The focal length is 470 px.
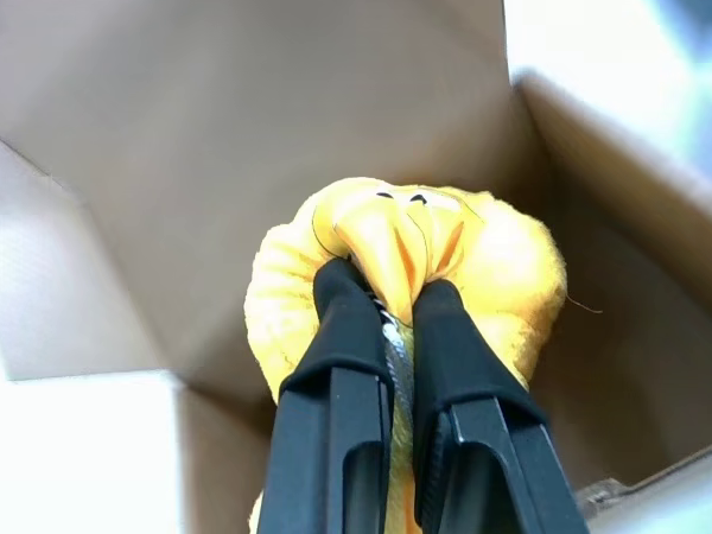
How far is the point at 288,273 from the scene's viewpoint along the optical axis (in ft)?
0.376

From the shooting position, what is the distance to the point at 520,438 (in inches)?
2.26

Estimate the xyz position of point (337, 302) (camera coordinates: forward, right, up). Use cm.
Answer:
(8.3, -0.3, -0.6)

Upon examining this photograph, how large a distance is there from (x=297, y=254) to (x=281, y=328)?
0.018 m

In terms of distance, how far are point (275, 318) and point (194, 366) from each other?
9.5 cm

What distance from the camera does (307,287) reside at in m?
0.111

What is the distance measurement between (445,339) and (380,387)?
14mm

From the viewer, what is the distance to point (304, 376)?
2.46 inches

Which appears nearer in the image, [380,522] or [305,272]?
[380,522]

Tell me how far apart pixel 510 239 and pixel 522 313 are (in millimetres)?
19

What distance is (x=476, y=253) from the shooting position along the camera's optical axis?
4.32 inches

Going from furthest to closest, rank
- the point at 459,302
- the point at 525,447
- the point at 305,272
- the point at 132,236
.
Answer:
the point at 132,236, the point at 305,272, the point at 459,302, the point at 525,447

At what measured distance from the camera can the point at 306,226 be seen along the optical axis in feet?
0.369

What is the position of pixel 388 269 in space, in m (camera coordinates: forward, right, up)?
(0.088, 0.006, -0.001)

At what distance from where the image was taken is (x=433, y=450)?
6.2 centimetres

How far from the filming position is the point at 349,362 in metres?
0.063

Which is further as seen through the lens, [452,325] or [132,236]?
[132,236]

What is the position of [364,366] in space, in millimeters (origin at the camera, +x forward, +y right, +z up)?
(63, 1, -13)

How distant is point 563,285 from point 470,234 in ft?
0.104

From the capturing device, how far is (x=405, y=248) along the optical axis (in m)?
0.091

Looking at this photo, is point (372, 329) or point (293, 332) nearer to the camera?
point (372, 329)

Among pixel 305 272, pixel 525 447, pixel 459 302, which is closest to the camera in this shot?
pixel 525 447

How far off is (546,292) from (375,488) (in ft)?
0.239
